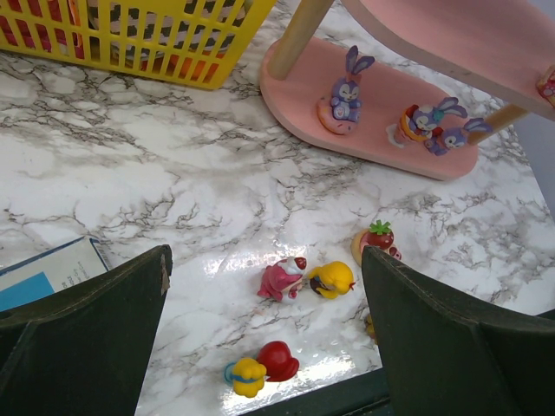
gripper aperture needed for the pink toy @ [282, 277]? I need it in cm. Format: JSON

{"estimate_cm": 4.1}

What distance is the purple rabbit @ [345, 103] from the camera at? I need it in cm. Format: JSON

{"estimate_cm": 43.8}

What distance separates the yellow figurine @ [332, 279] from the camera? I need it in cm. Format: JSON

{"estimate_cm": 35.8}

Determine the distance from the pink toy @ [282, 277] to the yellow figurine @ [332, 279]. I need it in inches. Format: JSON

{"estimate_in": 2.3}

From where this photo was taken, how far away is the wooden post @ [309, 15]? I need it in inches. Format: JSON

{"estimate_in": 13.9}

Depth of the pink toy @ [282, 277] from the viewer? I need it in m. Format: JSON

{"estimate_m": 0.332}

